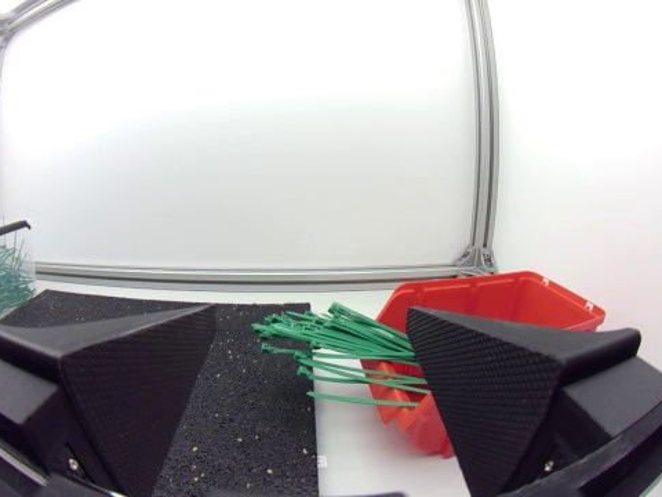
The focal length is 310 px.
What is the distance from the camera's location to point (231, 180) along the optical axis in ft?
1.93

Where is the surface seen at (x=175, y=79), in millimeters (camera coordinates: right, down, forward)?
(-316, -346, 519)

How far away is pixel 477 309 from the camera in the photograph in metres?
0.34

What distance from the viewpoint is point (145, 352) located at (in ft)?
0.20

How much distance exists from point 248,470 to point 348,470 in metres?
0.08

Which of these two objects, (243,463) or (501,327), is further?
(243,463)

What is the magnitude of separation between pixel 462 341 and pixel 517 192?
555 millimetres

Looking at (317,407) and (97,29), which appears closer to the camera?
(317,407)

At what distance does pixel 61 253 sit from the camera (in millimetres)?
590

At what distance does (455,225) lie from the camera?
64.6 cm

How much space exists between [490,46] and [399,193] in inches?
15.36

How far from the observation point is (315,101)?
22.10 inches

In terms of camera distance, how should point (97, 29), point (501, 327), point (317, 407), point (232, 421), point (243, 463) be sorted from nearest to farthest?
point (501, 327) < point (243, 463) < point (232, 421) < point (317, 407) < point (97, 29)

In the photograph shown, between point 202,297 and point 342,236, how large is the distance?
306 millimetres

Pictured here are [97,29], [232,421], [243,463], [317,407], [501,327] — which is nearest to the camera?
[501,327]

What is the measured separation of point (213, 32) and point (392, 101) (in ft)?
1.31

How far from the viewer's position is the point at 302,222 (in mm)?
624

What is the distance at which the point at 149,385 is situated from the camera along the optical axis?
60mm

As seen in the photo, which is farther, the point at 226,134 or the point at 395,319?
the point at 226,134

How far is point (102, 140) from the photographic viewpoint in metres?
0.53

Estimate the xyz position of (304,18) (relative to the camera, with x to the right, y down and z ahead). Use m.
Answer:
(-0.049, -0.462, 0.508)

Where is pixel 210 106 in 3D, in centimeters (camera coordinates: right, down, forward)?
(-23.8, -28.0, 54.4)

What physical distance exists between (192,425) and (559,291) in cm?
41.2
